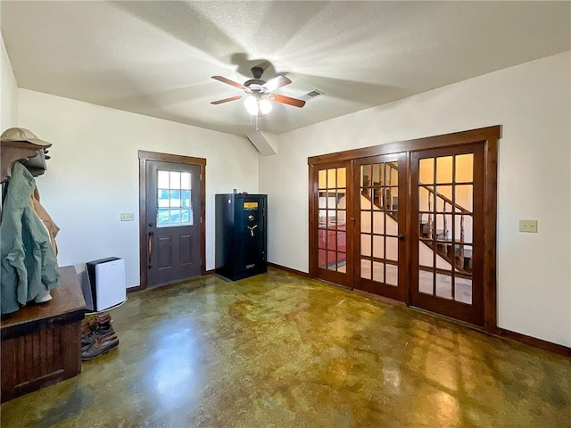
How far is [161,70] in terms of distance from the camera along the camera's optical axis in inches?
102

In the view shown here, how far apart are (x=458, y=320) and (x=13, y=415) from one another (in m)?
3.92

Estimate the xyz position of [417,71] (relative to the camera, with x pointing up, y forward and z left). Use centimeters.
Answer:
(145, 262, -135)

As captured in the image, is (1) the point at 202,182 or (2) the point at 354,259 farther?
(1) the point at 202,182

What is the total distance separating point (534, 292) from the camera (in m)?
2.47

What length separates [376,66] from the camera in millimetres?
2512

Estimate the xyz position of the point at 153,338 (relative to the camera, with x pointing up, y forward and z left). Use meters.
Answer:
(-1.25, 2.58, 1.32)

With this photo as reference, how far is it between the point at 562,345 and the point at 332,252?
266 centimetres

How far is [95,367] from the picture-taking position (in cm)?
212

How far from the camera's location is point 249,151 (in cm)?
535

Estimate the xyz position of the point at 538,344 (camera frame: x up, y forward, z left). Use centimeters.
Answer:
(-124, 244, -240)

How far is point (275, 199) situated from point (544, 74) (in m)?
3.96

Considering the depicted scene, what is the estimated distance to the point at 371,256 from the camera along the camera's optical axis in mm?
3752

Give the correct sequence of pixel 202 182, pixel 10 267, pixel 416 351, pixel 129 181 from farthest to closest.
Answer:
pixel 202 182, pixel 129 181, pixel 416 351, pixel 10 267

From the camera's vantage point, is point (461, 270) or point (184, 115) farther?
point (184, 115)

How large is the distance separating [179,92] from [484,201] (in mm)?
3660

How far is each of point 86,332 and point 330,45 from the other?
11.3 feet

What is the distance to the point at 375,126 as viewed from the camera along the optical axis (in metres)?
3.61

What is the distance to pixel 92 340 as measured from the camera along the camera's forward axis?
7.68 ft

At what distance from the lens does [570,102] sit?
2258 mm

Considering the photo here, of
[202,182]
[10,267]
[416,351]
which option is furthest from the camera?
[202,182]

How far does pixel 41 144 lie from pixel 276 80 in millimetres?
1948
